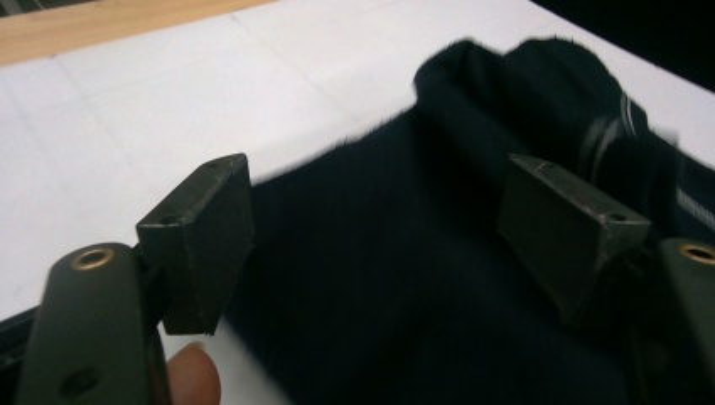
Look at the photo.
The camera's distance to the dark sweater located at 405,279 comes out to 0.16 m.
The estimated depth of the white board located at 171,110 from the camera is 0.21 m.
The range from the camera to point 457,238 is 0.18 m.
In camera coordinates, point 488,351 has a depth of 0.15 m.
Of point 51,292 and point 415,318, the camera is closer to point 51,292.
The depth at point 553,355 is 0.14 m.
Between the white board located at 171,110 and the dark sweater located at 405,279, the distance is 0.17 m.
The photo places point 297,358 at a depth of 0.13 m.
